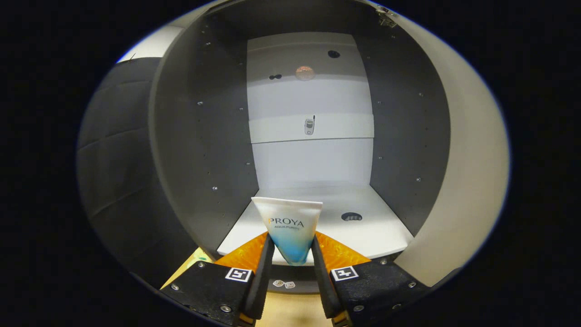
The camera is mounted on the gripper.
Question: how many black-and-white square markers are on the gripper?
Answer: there are two, one on each side.

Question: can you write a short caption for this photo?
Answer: a gripper holding a cosmetic tube

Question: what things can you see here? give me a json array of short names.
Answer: ["white and blue tube", "gripper with orange and black parts", "square markers", "white panels", "dark side walls", "phone-like object", "round pinkish-brown object", "small dark objects"]

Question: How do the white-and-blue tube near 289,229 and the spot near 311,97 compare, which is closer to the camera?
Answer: white-and-blue tube

